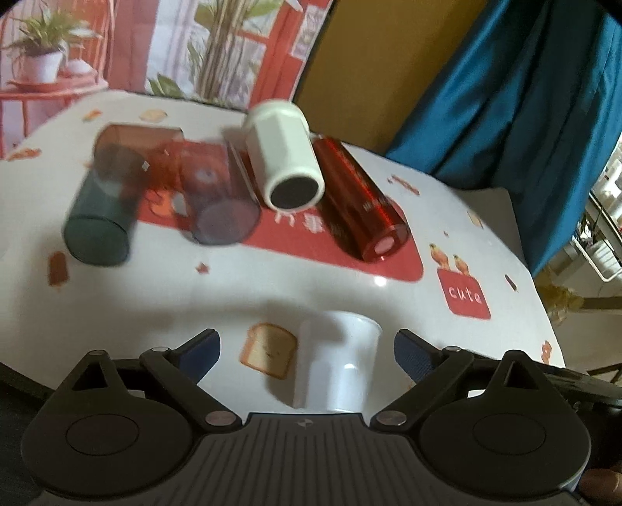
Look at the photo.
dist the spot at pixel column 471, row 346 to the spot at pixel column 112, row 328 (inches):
14.7
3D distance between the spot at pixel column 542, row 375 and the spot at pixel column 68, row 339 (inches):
10.7
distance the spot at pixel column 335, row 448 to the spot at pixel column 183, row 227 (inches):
10.2
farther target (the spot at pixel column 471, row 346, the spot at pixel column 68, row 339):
spot at pixel column 471, row 346
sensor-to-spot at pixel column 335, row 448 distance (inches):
2.0
